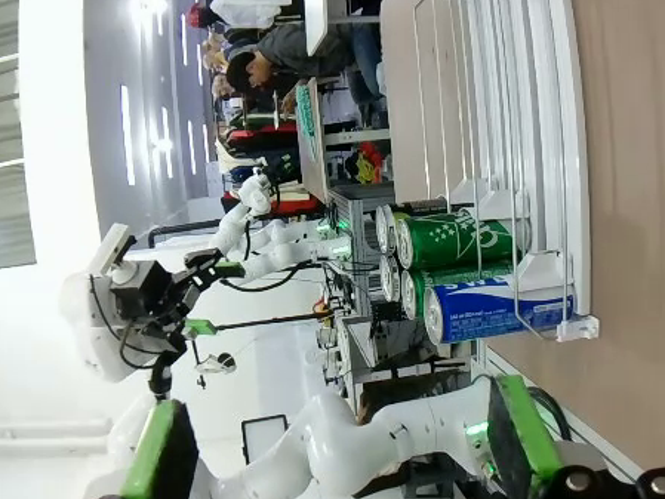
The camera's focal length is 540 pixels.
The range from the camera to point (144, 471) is 0.1 m.
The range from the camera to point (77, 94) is 4.3 m.
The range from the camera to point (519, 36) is 0.5 m.
